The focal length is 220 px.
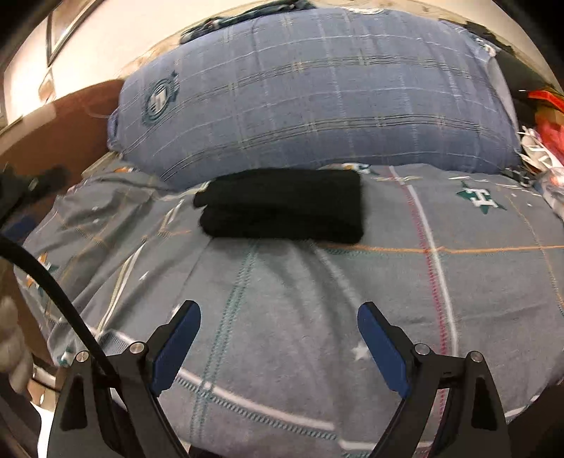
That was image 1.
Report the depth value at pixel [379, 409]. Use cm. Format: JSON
{"result_cm": 12.0}
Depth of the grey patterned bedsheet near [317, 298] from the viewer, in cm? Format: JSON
{"result_cm": 19.8}
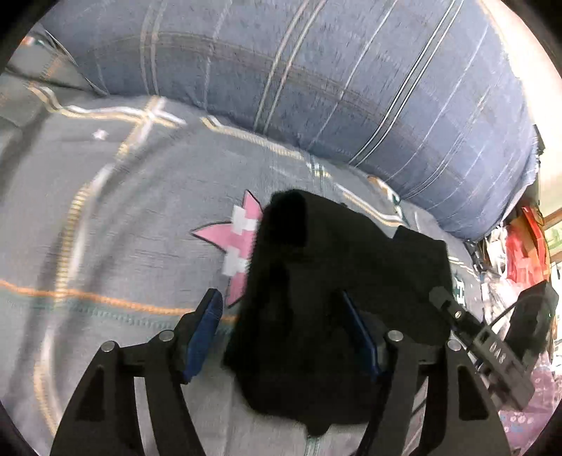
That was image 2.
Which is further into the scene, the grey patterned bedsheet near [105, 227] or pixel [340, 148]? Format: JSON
{"result": "pixel [340, 148]"}
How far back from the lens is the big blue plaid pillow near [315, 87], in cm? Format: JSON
{"result_cm": 20.3}
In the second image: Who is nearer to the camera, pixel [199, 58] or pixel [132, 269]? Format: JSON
{"result": "pixel [132, 269]"}
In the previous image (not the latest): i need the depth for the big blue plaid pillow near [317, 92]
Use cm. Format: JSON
{"result_cm": 38.6}
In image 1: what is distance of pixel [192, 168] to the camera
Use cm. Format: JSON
{"result_cm": 51.8}
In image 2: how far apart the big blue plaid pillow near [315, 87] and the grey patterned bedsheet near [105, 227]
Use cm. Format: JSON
{"result_cm": 24.9}
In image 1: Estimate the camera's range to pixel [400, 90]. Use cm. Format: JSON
{"result_cm": 33.6}
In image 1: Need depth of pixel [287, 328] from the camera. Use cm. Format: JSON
{"result_cm": 18.5}
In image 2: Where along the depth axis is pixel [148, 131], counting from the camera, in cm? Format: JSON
{"result_cm": 16.6}
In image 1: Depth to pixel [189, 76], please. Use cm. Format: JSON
{"result_cm": 41.1}
